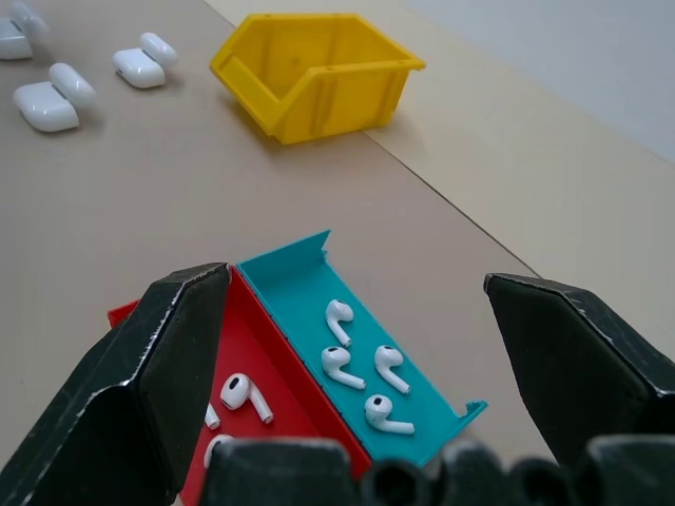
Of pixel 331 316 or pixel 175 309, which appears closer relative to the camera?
pixel 175 309

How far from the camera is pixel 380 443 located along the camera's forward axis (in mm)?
216

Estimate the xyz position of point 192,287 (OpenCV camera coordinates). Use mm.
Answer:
(-26, 7, 77)

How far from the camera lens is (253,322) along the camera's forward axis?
23.8cm

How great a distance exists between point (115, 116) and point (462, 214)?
1.030 feet

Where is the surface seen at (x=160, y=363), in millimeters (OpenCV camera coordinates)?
(-26, 17, 61)

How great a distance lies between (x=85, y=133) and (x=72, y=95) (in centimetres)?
2.9

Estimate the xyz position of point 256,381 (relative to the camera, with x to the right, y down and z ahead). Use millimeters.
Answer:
(-43, 71, 224)

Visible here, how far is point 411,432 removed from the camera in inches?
8.68

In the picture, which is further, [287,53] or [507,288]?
[287,53]

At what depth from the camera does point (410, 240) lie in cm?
33.1

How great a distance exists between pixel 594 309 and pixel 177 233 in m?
0.259

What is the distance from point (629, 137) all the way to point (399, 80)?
0.393 meters

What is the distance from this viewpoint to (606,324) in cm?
6.7

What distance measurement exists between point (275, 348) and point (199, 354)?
0.153 meters

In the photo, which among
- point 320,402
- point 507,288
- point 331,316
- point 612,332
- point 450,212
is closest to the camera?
point 612,332

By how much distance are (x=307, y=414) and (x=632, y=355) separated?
0.594 feet

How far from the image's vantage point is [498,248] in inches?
13.76

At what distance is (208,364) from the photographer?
0.275 feet

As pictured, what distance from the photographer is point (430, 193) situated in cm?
38.2

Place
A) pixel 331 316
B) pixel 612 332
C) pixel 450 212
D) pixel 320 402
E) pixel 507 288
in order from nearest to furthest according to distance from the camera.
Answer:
1. pixel 612 332
2. pixel 507 288
3. pixel 320 402
4. pixel 331 316
5. pixel 450 212

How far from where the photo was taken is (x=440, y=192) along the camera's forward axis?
387mm

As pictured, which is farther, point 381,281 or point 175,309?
point 381,281
